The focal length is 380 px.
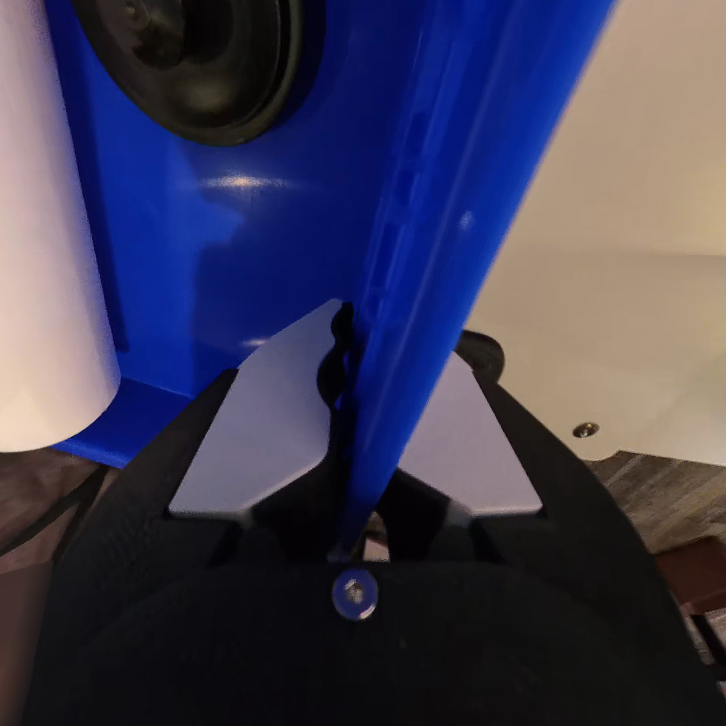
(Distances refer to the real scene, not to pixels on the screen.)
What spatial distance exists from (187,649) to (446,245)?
5.8 cm

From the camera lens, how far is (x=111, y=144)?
138 millimetres

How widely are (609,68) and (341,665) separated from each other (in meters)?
0.36

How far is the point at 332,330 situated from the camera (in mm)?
113

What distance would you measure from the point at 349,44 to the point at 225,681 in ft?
0.46

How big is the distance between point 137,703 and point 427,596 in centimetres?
3.5

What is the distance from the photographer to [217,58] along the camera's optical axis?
0.09 metres

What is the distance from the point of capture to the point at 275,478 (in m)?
0.07

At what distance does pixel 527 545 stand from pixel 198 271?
0.17 metres

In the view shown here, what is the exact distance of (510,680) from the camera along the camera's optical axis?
0.153ft

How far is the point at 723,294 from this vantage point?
0.38m

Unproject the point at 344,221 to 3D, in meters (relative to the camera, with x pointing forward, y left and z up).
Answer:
(0.140, 0.007, 0.055)

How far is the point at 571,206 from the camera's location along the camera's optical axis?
1.045 feet

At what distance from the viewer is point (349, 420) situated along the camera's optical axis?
9.1 cm

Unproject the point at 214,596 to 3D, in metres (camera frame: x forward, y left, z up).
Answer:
(0.053, 0.020, -0.030)

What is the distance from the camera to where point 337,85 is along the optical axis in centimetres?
10.9

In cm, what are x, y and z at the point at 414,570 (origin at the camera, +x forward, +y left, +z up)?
(5.6, -0.7, -2.8)

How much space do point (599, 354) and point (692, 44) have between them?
0.29 meters
